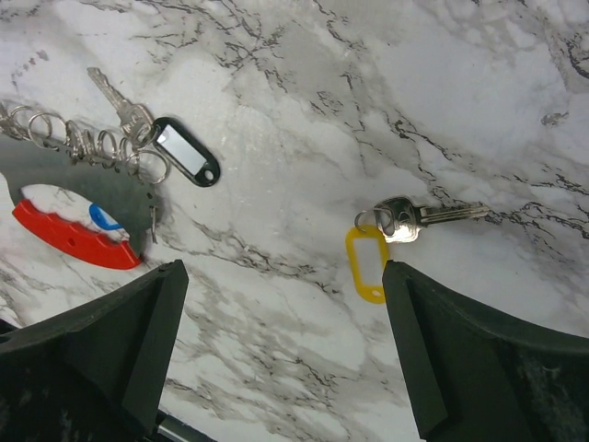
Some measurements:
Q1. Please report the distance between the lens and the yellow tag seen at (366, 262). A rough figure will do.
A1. 20 cm

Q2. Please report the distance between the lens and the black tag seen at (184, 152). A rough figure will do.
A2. 21 cm

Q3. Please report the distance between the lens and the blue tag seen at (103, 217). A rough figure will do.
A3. 25 cm

